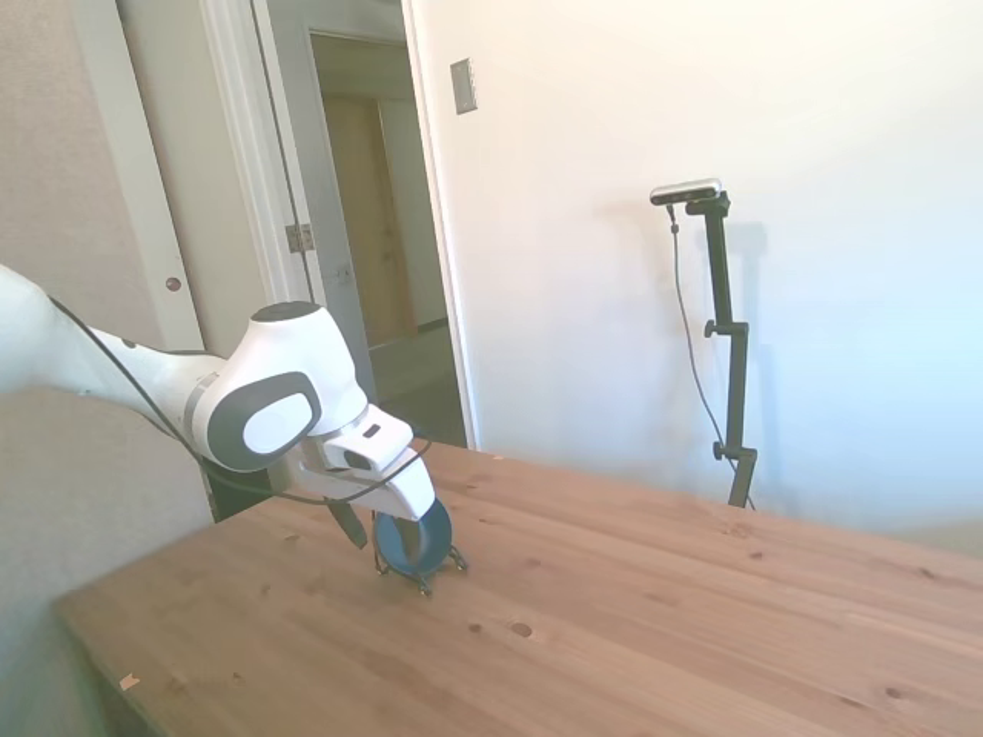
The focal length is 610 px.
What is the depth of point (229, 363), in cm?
57.1
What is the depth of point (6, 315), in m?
0.400
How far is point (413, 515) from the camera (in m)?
0.657
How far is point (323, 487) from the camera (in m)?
0.731
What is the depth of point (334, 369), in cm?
61.3
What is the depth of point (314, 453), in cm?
64.7
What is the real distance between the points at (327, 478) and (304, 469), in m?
0.038
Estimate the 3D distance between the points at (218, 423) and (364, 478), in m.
0.188
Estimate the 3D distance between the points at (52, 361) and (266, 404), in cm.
16.8
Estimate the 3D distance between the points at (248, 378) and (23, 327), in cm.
17.6
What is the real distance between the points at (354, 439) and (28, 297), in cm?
30.6
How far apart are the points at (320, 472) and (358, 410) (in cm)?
12.1
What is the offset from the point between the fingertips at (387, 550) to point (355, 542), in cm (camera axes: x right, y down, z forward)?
-4.3, -0.7, 1.0
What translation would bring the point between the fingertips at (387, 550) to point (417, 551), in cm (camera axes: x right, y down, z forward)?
4.1, -0.7, -2.9
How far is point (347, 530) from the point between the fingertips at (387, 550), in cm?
5.7
